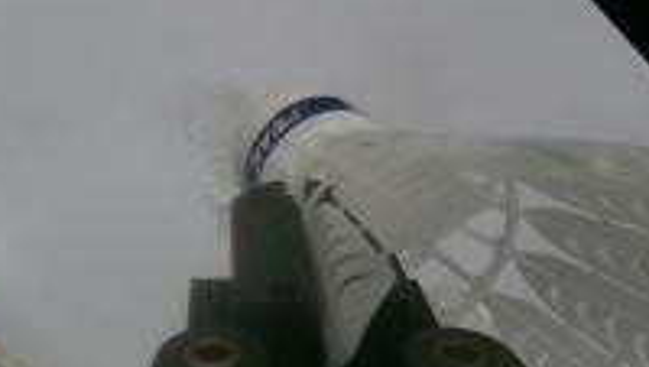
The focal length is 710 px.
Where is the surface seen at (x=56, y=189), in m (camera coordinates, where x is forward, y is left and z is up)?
(0.349, 0.138, -0.003)

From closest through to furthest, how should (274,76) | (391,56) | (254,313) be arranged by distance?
1. (254,313)
2. (274,76)
3. (391,56)

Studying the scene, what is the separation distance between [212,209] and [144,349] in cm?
8.7

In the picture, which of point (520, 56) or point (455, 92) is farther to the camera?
point (520, 56)

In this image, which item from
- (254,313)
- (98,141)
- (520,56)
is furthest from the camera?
(520,56)

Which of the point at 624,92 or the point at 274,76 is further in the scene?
the point at 624,92

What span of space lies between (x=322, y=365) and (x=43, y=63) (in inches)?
13.52

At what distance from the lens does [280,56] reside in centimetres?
45.2

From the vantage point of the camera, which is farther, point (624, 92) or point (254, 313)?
point (624, 92)

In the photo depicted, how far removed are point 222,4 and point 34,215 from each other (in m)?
0.189

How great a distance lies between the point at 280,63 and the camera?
17.67 inches

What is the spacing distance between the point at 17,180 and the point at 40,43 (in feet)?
0.281

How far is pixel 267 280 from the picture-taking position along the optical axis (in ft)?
0.281

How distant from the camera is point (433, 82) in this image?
49.9 centimetres

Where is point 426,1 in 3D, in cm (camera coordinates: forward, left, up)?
(53.2, -7.2, 13.3)

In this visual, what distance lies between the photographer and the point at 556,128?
0.533m

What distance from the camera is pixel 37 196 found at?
0.343 meters

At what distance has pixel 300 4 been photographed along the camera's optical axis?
47.8cm

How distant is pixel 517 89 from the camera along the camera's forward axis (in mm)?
533

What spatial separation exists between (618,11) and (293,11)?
0.493 metres

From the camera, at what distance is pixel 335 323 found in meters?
0.084

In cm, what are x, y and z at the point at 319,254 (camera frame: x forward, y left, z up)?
(9.8, 0.1, -1.0)
